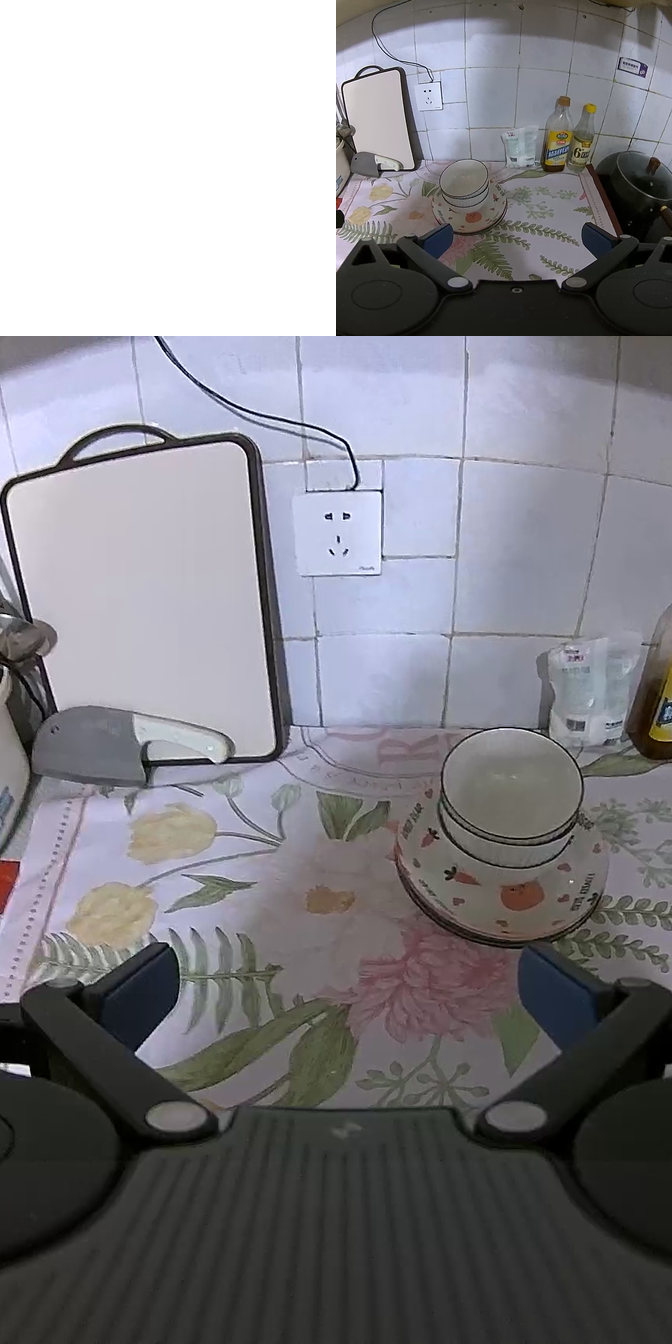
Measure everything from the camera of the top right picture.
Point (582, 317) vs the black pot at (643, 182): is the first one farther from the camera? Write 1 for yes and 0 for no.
0
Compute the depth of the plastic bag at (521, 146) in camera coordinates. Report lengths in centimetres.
I'd estimate 63.9 centimetres.
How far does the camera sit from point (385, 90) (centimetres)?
Point (385, 90) sits about 51.7 centimetres away.
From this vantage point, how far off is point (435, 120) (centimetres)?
It's about 62.0 centimetres away.
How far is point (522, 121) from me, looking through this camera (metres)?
That's 0.627 metres.
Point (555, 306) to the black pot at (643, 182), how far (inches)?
About 24.2 inches apart.
